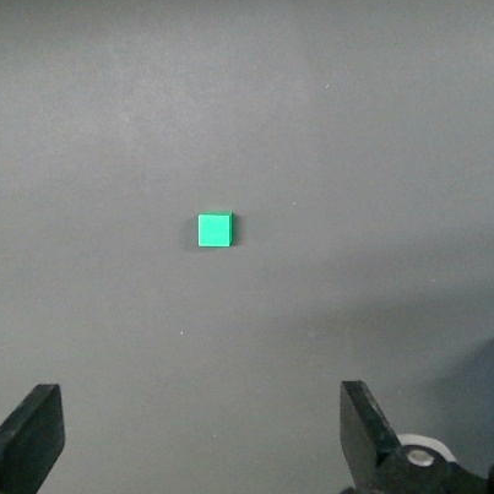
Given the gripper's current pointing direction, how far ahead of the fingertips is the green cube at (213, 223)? 0.389 m
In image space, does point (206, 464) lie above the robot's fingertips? no
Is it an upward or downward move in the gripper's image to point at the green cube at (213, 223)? up
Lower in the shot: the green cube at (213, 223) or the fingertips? the fingertips
